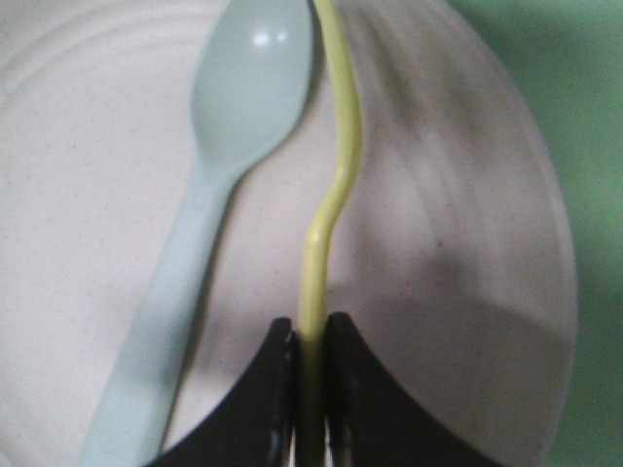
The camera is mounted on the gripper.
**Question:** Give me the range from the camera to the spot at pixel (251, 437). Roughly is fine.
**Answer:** 7 cm

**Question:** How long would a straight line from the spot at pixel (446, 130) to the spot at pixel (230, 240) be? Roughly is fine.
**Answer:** 7 cm

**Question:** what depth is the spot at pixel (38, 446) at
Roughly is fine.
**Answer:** 14 cm

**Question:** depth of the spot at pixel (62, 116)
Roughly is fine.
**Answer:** 14 cm

